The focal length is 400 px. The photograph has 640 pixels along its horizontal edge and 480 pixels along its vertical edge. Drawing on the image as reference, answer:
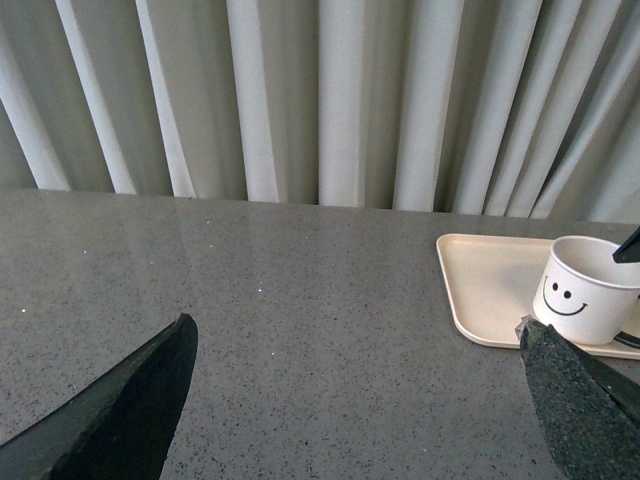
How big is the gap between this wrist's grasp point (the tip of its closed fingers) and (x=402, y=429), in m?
0.280

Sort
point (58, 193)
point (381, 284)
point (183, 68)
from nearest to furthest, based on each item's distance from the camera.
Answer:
point (381, 284), point (183, 68), point (58, 193)

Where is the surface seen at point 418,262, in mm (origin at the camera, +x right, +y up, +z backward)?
(137, -22, -552)

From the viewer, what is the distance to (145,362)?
0.078 metres

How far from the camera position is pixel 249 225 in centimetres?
63.9

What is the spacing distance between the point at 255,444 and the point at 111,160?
0.581 metres

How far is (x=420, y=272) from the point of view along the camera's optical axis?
1.751ft

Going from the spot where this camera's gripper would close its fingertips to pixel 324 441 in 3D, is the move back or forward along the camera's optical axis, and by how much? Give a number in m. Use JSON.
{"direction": "forward", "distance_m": 0.226}

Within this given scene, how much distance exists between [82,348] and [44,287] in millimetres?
144

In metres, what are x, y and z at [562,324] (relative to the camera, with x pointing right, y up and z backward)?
(0.259, -0.083, -0.422)

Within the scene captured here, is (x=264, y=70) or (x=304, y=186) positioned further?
(x=304, y=186)

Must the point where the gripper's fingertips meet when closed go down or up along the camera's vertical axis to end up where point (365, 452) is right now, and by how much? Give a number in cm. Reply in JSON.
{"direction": "down", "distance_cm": 14.6}

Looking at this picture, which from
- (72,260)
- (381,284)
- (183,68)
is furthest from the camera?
(183,68)

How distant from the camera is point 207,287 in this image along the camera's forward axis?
501mm

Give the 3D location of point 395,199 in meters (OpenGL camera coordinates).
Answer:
(0.134, 0.082, -0.701)

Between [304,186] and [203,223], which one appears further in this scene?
[304,186]

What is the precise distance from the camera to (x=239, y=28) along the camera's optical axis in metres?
0.541

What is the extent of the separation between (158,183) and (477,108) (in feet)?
1.859

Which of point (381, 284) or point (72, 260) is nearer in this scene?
point (381, 284)

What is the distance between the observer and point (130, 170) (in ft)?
2.321

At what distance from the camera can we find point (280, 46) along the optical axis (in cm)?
56.7

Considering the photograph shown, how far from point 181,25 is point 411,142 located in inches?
14.86

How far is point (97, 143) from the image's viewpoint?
720mm

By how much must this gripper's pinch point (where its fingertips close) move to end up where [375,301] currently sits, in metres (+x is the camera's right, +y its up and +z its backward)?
(0.059, -0.045, -0.380)

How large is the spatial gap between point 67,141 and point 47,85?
0.321 ft

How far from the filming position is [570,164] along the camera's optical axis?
2.022 feet

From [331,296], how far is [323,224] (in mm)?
185
